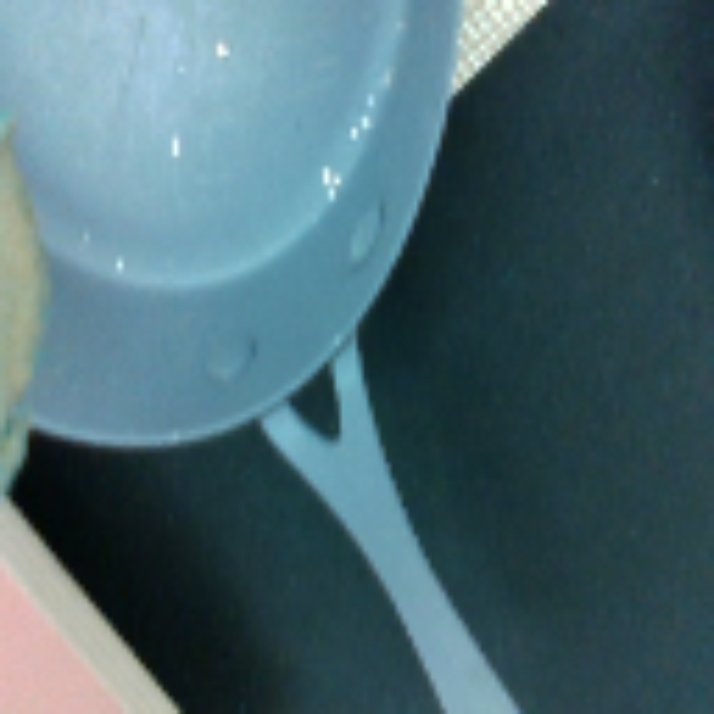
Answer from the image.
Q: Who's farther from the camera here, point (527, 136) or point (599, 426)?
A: point (599, 426)
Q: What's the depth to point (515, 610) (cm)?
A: approx. 19.1 centimetres
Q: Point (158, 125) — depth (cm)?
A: approx. 13.5 centimetres
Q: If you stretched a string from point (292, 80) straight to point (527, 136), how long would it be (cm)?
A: approx. 5.1 centimetres
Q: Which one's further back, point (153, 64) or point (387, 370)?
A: point (387, 370)
